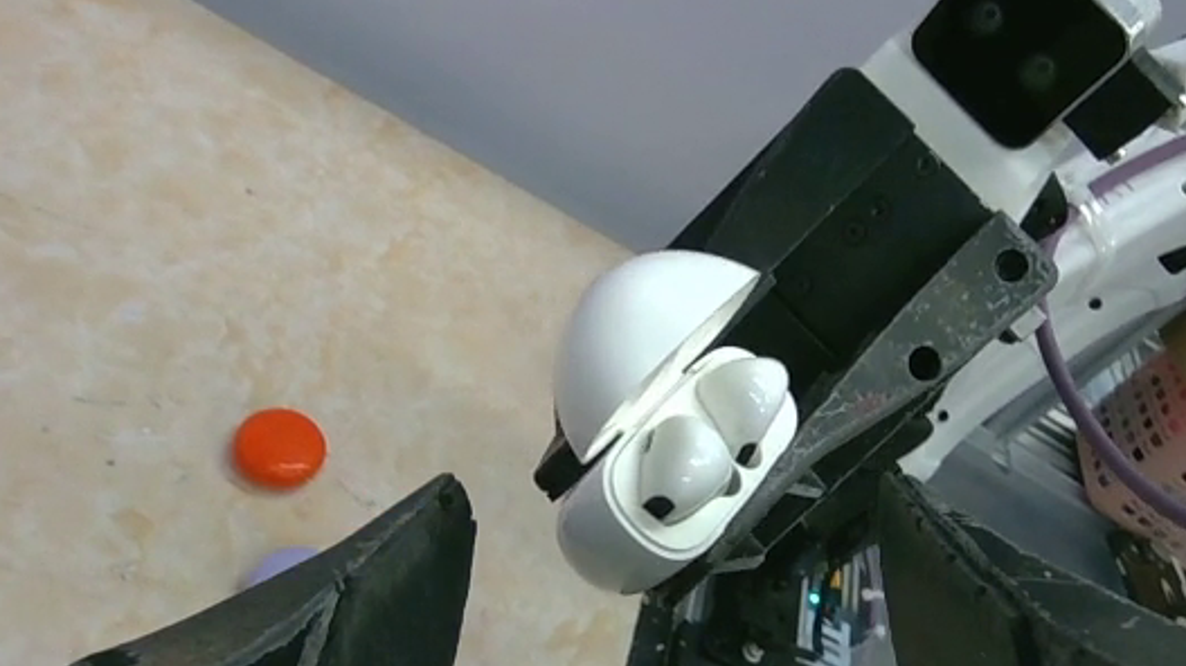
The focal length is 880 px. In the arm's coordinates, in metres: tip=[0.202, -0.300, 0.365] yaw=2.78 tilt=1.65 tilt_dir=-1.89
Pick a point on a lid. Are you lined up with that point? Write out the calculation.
Lid: at (626, 325)
Going straight down, the gripper lands at: (676, 496)
Gap right in the picture: about -0.022 m
Gap up in the picture: about 0.000 m
Picture right, in the arm's axes = (cos(yaw), sin(yaw)) = (cos(2.78), sin(2.78)) = (-0.935, 0.354)
Picture up, in the arm's axes = (-sin(yaw), cos(yaw)) = (-0.354, -0.935)
Move = gap right * picture right + gap up * picture up = -0.022 * (-0.935, 0.354) + 0.000 * (-0.354, -0.935) = (0.021, -0.008) m
Target = tip + move = (0.202, -0.300) + (0.021, -0.008) = (0.223, -0.308) m
Distance to move = sqrt(0.021^2 + (-0.008)^2) = 0.022 m
Lined up (within 0.02 m)? 0.022 >= 0.02, so no
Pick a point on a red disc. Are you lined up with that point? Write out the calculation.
Red disc: at (280, 446)
Going straight down, the gripper lands at: (676, 496)
Gap right in the picture: about -0.095 m
Gap up in the picture: about 0.226 m
Picture right, in the arm's axes = (cos(yaw), sin(yaw)) = (cos(2.78), sin(2.78)) = (-0.935, 0.354)
Picture up, in the arm's axes = (-sin(yaw), cos(yaw)) = (-0.354, -0.935)
Move = gap right * picture right + gap up * picture up = -0.095 * (-0.935, 0.354) + 0.226 * (-0.354, -0.935) = (0.009, -0.245) m
Target = tip + move = (0.202, -0.300) + (0.009, -0.245) = (0.211, -0.545) m
Distance to move = sqrt(0.009^2 + (-0.245)^2) = 0.245 m
Lined up (within 0.02 m)? 0.245 >= 0.02, so no
